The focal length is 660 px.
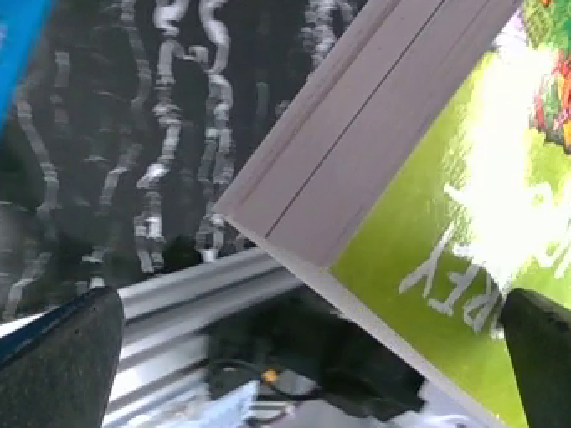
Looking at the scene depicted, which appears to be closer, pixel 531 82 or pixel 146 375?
pixel 531 82

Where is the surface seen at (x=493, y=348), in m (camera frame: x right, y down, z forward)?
(0.048, 0.031, 0.148)

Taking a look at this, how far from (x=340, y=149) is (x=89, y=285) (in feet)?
1.085

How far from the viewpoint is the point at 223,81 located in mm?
473

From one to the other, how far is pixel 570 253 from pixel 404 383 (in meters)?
0.372

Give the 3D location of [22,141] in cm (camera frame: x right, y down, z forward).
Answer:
(-14.1, -3.9, 35.9)

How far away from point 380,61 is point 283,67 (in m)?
0.408

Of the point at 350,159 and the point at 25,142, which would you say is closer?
the point at 350,159

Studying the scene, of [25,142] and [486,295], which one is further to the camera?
[25,142]

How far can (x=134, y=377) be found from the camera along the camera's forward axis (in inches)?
18.68

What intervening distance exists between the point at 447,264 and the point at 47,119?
0.293 m

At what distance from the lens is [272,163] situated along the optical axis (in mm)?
128

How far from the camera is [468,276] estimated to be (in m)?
0.137

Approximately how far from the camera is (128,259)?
1.452 ft

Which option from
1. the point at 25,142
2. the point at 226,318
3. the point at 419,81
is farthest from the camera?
the point at 226,318

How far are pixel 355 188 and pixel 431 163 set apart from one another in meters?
0.015

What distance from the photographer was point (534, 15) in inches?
5.00

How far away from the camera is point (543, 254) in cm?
14.9

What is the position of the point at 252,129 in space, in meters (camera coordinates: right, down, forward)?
(-0.025, -0.066, 0.513)

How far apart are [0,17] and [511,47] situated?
26.0cm

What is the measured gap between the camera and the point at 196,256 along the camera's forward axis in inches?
19.59

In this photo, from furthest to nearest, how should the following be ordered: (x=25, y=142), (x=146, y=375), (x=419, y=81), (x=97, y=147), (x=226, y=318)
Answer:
(x=226, y=318), (x=146, y=375), (x=97, y=147), (x=25, y=142), (x=419, y=81)

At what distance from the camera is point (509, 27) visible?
0.407 feet
